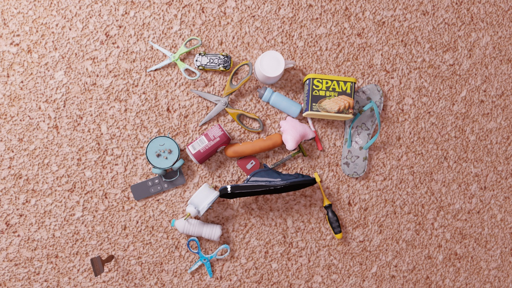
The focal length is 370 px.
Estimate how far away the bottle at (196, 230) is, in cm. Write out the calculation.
Edge pixels: (171, 222), (221, 234)
Actual span across the view: about 13.9 cm
Apparent span = sqrt((221 - 171)^2 + (234 - 222)^2) = 51 px
Distance = focal length * actual span / apparent span = 370 * 13.9 / 51 = 100.8 cm
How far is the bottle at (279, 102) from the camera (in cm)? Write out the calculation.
Edge pixels: (257, 89), (299, 112)
Actual span across the view: about 13.1 cm
Apparent span = sqrt((299 - 257)^2 + (112 - 89)^2) = 48 px
Distance = focal length * actual span / apparent span = 370 * 13.1 / 48 = 101.0 cm
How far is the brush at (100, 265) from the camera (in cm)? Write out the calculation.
Edge pixels: (90, 259), (113, 259)
Actual span across the view: about 5.8 cm
Apparent span = 113 - 90 = 23 px
Distance = focal length * actual span / apparent span = 370 * 5.8 / 23 = 93.3 cm
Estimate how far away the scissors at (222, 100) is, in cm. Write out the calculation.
Edge pixels: (199, 124), (263, 124)
Actual span across the view: about 17.4 cm
Apparent span = 263 - 199 = 64 px
Distance = focal length * actual span / apparent span = 370 * 17.4 / 64 = 100.6 cm
